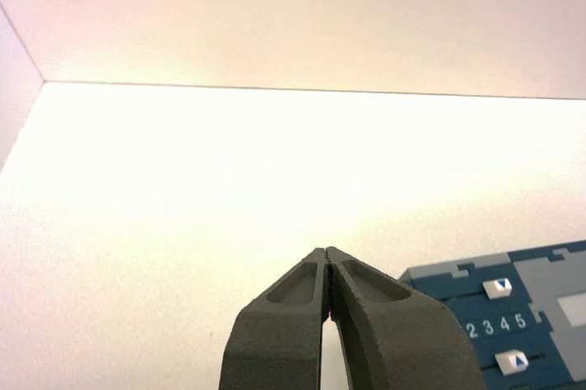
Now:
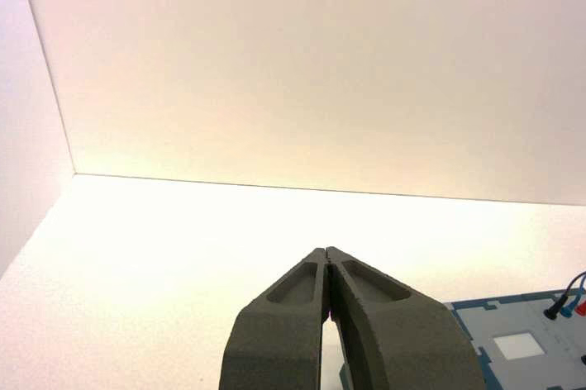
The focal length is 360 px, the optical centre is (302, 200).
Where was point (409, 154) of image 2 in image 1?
[461, 42]
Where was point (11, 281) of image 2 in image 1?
out of view
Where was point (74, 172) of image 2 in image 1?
[43, 79]
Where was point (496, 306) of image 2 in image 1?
[563, 256]
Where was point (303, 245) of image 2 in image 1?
[324, 167]
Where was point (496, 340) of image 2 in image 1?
[560, 302]
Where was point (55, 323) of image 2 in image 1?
[44, 272]
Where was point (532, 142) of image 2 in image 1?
out of view
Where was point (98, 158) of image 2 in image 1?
[67, 61]
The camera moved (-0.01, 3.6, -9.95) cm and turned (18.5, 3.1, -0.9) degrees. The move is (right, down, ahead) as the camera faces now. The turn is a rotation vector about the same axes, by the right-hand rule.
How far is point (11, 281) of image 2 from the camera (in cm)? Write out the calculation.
Same point in image 1: out of view, so can't triangulate
Estimated depth ~ 43.0 cm
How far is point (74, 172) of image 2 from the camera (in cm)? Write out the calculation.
Same point in image 1: (43, 79)
Lens distortion: small
Corrected for the turn = (43, 79) rotated by (-18.5, -3.1, 0.9) degrees = (29, 193)
Shift in x = 29 - 74 = -45 px
Pixels from centre = 29 - 302 = -273 px
Depth = (focal length * move right - pixels from centre * move ahead) / shift = (360 * (-0.01) - (-273) * (-9.95)) / (-45) = (-3.6 - 2716.35) / (-45) = -2719.95 / (-45) = 60.4 cm
